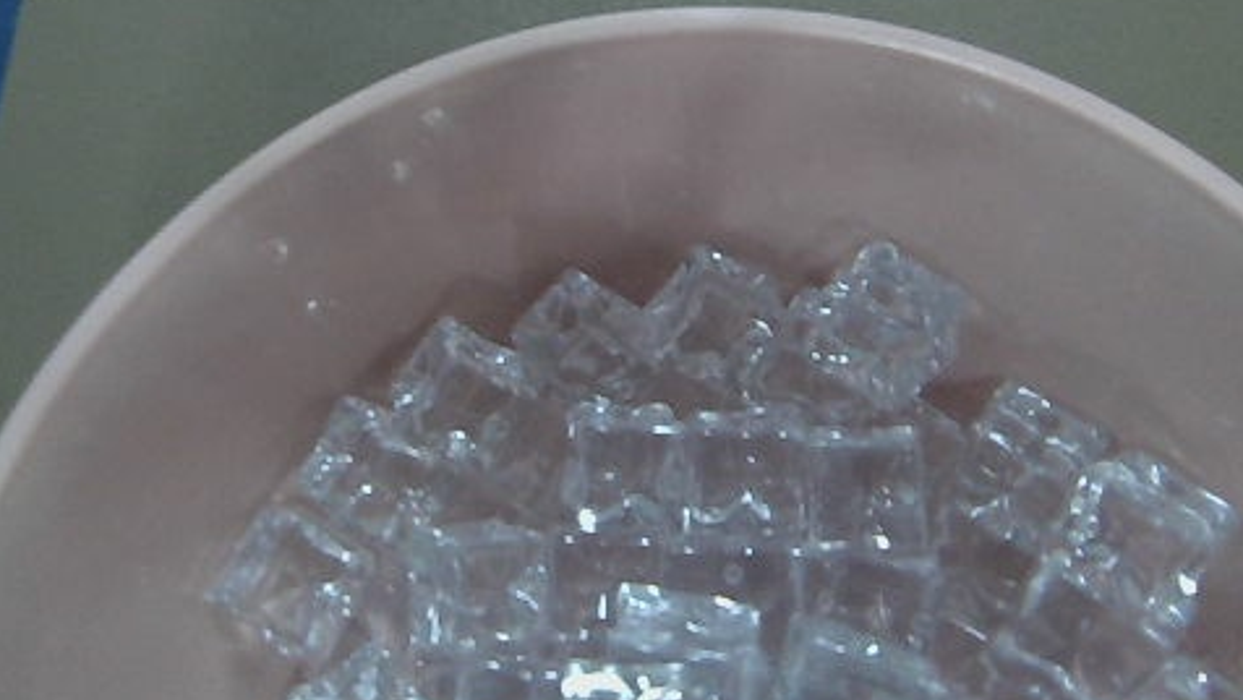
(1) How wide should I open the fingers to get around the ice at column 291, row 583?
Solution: about 22 mm
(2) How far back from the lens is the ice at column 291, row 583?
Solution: about 205 mm
